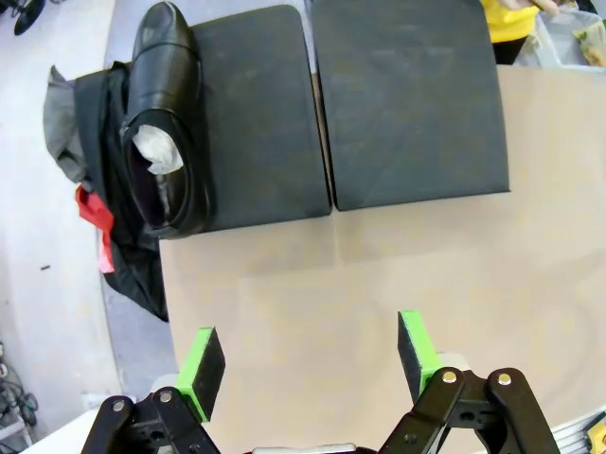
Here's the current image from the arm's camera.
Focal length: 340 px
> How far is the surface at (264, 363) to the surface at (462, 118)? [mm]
403 millimetres
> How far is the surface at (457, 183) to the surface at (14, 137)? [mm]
2392 millimetres
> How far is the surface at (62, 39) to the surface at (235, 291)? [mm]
2216 millimetres
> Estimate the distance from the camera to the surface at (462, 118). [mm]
351 millimetres
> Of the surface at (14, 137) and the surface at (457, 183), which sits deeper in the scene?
The surface at (14, 137)
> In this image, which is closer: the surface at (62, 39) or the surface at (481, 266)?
The surface at (481, 266)
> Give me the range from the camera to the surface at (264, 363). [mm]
451 millimetres
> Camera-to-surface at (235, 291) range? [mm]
456 millimetres
